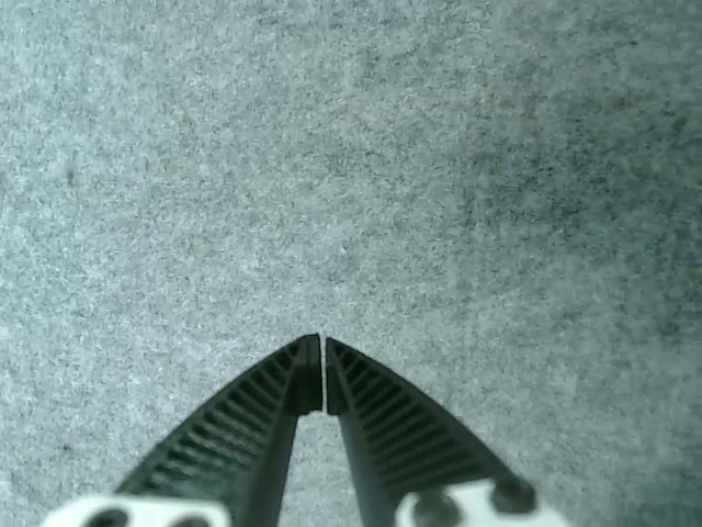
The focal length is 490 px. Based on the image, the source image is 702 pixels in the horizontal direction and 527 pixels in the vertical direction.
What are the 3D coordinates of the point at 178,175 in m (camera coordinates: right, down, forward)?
(-0.091, -0.047, 0.264)

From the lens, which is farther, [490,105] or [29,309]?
[29,309]

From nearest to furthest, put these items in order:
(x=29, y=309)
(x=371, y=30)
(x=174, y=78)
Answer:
(x=371, y=30) < (x=174, y=78) < (x=29, y=309)

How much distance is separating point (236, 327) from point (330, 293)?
55 millimetres

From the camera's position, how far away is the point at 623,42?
0.688ft

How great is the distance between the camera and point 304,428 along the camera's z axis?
25.6cm

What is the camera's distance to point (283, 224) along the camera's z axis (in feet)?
0.82

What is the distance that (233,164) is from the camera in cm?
25.6

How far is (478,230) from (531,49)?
8.1cm

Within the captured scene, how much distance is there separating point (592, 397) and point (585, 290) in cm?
4.8

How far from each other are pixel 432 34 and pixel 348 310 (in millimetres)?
135

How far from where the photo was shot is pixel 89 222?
0.916ft

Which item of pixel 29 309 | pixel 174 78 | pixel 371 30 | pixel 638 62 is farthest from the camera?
pixel 29 309

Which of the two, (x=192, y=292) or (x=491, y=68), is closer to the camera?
(x=491, y=68)

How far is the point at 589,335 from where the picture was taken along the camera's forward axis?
220 mm

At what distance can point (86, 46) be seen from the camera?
27.3cm

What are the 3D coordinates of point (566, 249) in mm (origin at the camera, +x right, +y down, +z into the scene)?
(96, -6, 220)

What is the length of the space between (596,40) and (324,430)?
22.0 centimetres

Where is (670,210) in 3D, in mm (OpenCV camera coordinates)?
(135, -23, 209)

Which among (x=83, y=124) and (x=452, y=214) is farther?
(x=83, y=124)

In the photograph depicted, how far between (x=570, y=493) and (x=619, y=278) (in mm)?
99

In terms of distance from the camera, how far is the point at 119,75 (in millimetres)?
269

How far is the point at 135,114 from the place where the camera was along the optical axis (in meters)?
0.27
